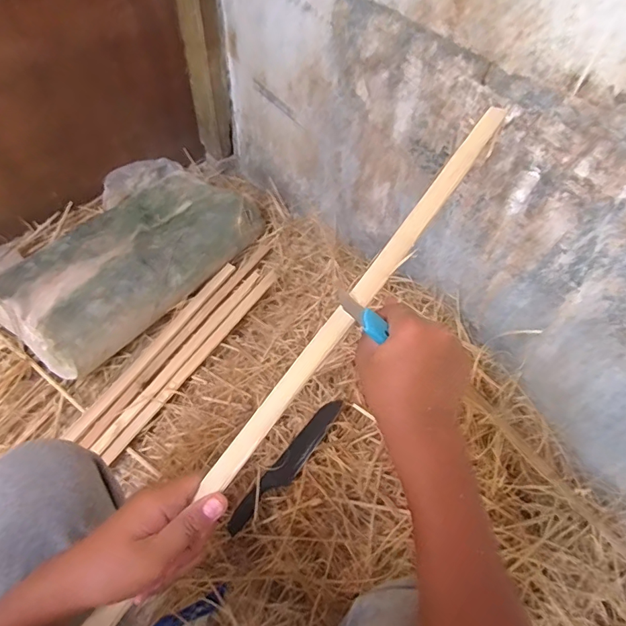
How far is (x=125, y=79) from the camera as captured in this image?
1138 millimetres

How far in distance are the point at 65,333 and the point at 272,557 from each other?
584 mm

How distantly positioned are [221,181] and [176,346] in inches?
24.05

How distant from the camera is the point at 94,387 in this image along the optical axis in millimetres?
938

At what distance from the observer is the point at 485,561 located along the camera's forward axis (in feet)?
0.99

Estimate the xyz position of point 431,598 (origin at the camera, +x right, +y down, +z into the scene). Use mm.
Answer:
(84, 203, 308)

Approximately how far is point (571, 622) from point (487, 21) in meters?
0.84

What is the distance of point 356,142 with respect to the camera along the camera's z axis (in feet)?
2.98

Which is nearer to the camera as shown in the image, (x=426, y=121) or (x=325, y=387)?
(x=426, y=121)

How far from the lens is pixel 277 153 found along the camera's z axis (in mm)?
1173

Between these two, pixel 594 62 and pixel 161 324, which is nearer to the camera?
pixel 594 62

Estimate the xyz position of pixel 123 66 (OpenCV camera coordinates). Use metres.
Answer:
(-0.451, -0.580, 1.115)

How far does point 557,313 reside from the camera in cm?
70.6

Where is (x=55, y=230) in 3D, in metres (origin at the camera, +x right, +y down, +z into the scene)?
(-0.677, -0.212, 1.182)

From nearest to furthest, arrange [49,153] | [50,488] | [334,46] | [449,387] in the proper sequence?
[449,387]
[50,488]
[334,46]
[49,153]

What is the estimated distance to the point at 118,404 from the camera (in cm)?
88.6

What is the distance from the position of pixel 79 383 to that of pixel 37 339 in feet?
0.41

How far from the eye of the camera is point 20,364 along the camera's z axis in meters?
0.93

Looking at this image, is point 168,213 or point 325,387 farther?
point 168,213

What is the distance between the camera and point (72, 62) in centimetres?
104.5

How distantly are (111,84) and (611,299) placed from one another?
1.15m

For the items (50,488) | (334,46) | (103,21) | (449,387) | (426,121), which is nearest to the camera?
(449,387)

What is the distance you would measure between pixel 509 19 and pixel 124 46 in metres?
0.88
